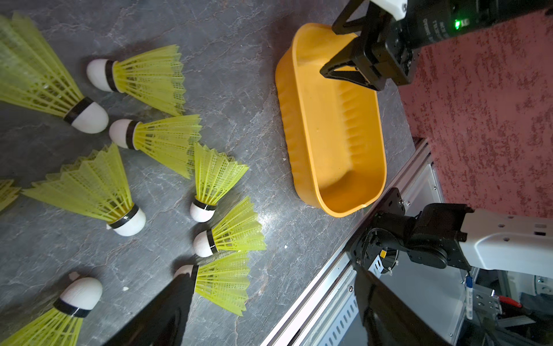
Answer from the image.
- The neon yellow-green shuttlecock located at (166, 138): lateral and vertical shift needed to align the TCP?
- 10.3 cm left, 3.1 cm up
- Advance the TCP 7.6 cm along its approach direction: would it remain short of the neon yellow-green shuttlecock located at (166, 138)? Reply YES or NO.
- YES
